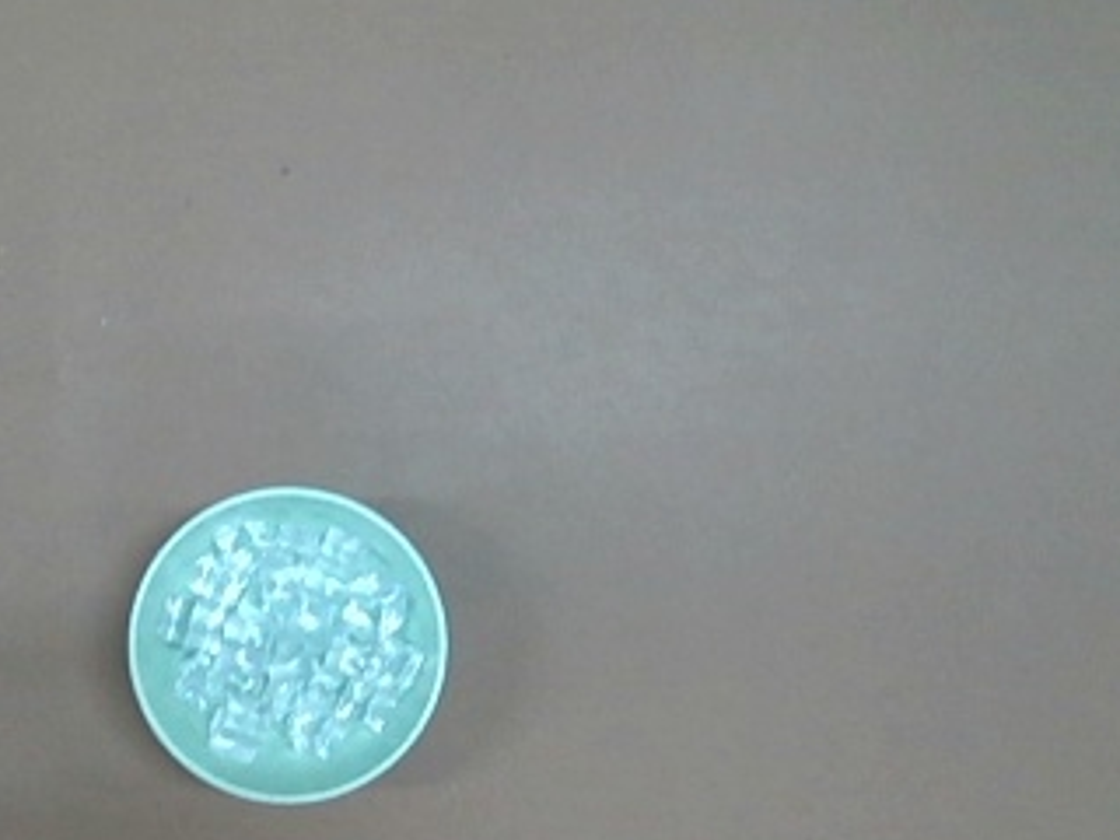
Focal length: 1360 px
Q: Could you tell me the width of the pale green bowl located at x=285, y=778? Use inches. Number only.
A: 5.4
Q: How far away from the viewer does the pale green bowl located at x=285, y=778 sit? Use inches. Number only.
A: 23.5
